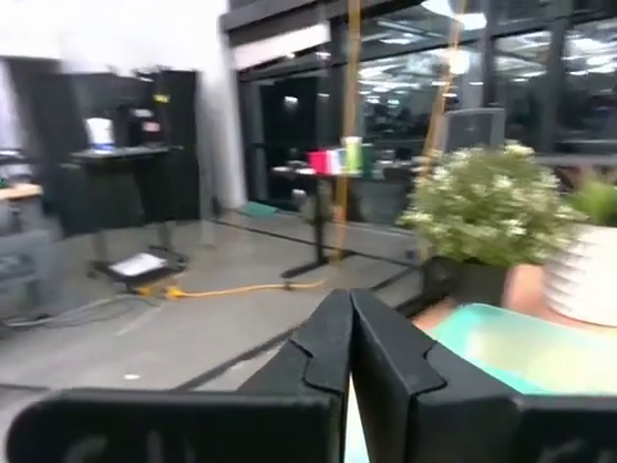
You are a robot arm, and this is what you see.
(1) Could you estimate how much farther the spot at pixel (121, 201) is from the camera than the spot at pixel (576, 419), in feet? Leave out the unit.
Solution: 13.4
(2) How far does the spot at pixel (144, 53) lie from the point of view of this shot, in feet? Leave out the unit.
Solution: 14.3
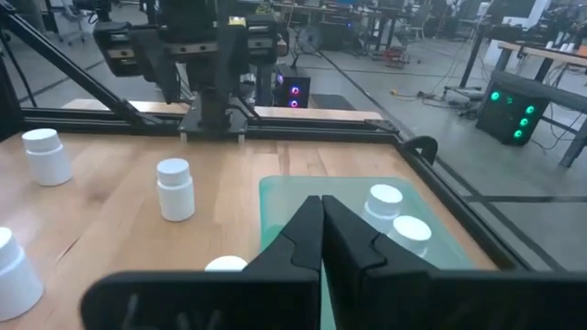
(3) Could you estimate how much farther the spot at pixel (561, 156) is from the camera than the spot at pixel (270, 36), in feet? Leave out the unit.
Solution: 8.0
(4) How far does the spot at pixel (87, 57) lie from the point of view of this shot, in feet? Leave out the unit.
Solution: 11.4
